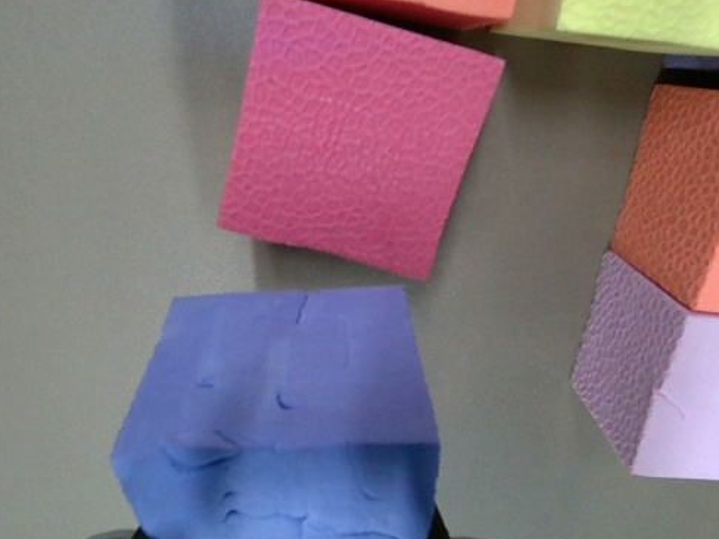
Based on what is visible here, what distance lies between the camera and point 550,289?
0.741 ft

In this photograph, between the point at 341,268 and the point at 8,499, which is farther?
the point at 8,499

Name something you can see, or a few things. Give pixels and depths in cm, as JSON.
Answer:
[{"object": "purple-blue foam cube", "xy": [280, 494], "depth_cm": 11.0}, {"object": "red cube", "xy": [354, 130], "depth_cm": 14.4}]

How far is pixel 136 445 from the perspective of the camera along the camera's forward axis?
0.104 m

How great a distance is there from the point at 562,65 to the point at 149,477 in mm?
178

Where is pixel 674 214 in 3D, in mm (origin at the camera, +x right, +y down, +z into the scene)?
(97, -17, 182)

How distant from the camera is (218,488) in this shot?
4.29 inches

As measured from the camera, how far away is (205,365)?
0.124 metres

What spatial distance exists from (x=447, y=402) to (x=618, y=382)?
0.231ft

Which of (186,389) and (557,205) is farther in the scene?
(557,205)

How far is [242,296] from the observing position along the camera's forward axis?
0.147 meters

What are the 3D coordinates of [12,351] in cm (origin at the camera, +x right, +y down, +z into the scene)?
(-14.4, 3.4, 22.9)

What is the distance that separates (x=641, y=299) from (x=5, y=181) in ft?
0.744

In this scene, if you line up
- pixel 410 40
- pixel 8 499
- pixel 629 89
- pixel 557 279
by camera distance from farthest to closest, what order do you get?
pixel 8 499 > pixel 557 279 > pixel 629 89 > pixel 410 40

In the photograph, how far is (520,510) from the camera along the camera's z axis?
267 millimetres

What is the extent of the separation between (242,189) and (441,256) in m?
0.095

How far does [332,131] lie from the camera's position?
14.5 cm

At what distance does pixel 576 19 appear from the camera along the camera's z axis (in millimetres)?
132
